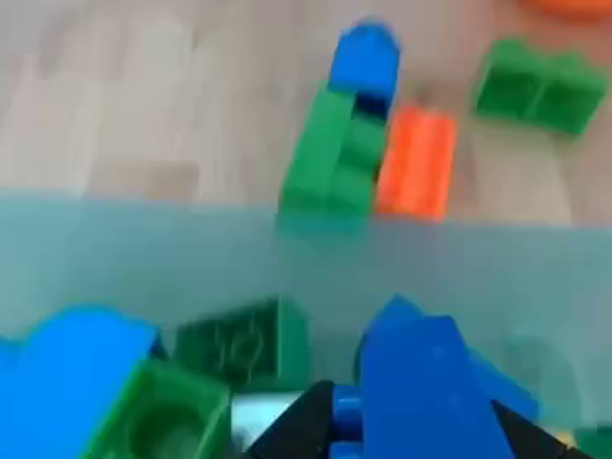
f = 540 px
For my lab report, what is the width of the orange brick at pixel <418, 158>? Close to 1.2 inches.
